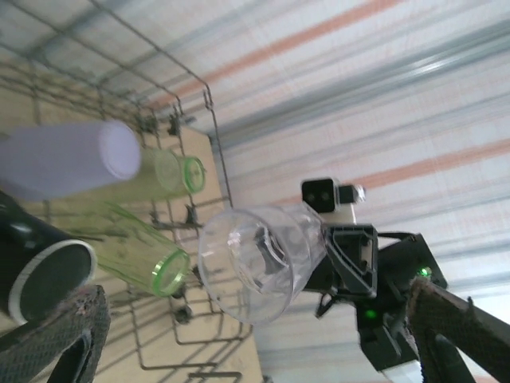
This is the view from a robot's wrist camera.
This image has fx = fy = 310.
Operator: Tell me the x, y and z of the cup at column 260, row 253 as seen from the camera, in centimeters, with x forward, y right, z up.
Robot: (24.3, 0.7, -5.0)
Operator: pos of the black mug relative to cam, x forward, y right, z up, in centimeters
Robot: (25.5, -17.2, -6.1)
